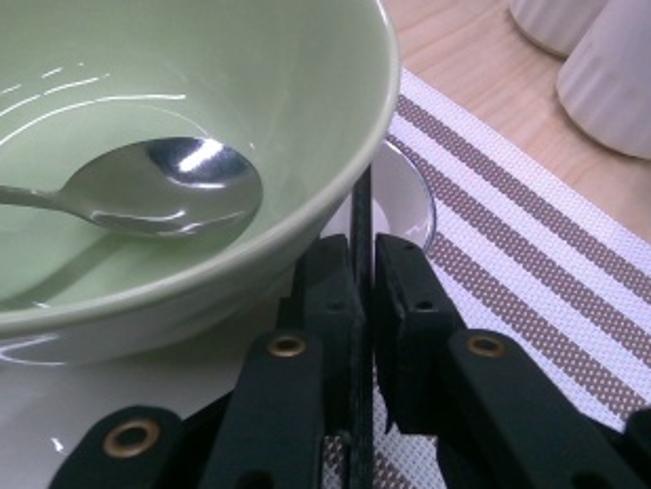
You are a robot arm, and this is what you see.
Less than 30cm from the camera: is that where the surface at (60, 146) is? Yes
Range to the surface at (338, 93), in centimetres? 10.5cm from the camera.
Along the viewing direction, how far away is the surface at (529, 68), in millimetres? Roughly 219mm.
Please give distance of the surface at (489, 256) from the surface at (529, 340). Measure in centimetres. Best guess: 3.0cm.
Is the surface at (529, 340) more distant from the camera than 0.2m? No
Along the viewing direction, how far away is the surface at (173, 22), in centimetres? 13.1cm or so.
